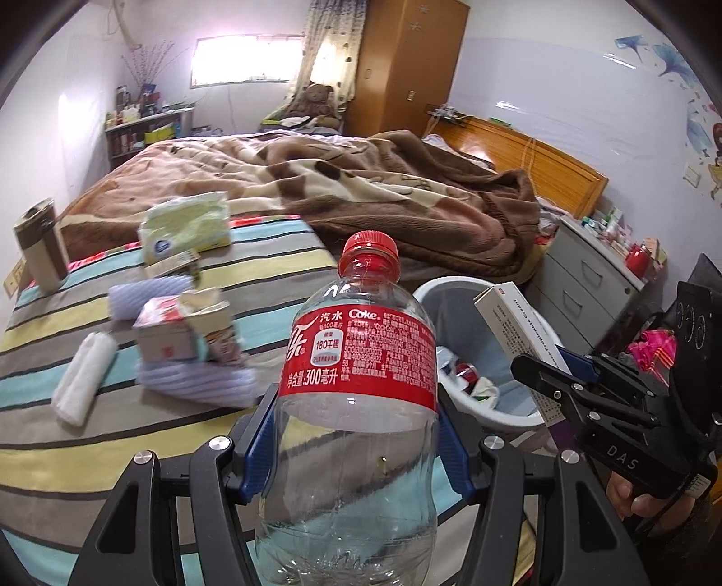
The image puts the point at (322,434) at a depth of 0.078 meters.
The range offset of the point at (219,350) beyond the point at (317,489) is 0.126 meters.
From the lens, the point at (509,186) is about 0.875 meters away.
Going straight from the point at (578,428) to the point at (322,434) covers 0.127 meters.
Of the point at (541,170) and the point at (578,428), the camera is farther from the point at (541,170).
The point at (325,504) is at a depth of 0.066 meters.
